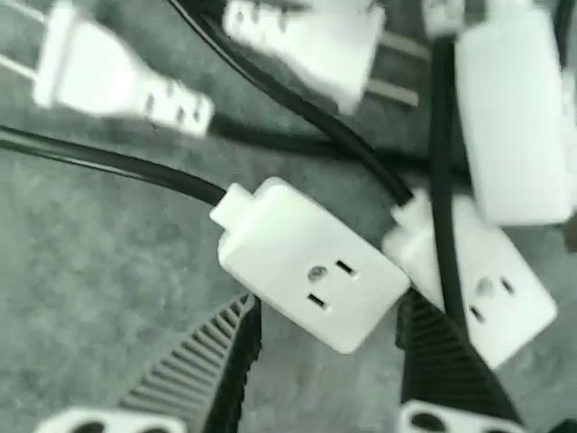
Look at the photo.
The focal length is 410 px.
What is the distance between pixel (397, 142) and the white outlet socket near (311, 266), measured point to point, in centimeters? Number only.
5.3
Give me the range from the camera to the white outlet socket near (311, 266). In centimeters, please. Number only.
11.1
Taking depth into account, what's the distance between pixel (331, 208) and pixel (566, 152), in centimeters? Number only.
6.6
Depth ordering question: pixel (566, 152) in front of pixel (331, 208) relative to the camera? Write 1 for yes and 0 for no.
1
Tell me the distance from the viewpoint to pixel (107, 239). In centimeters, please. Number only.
12.0
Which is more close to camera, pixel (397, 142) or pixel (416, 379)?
pixel (416, 379)
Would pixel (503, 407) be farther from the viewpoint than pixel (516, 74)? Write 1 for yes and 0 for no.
0
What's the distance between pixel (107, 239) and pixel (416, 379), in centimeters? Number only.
9.1
